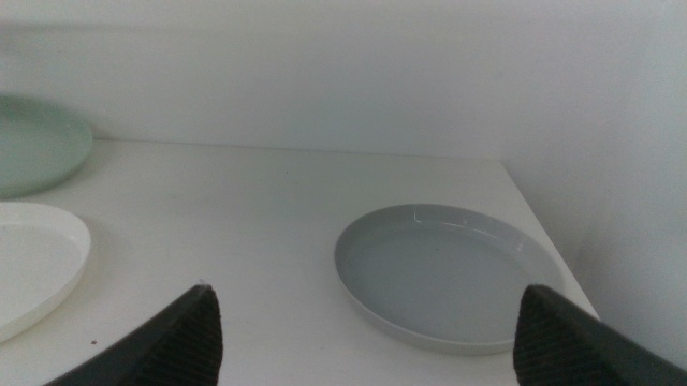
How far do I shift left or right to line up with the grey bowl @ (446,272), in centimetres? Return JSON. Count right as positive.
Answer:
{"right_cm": 8}
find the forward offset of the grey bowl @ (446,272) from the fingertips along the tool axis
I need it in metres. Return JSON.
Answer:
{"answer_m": 0.26}
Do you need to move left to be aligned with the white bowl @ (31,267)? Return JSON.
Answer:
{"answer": true}
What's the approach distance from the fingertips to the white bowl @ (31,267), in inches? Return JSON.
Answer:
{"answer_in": 9}
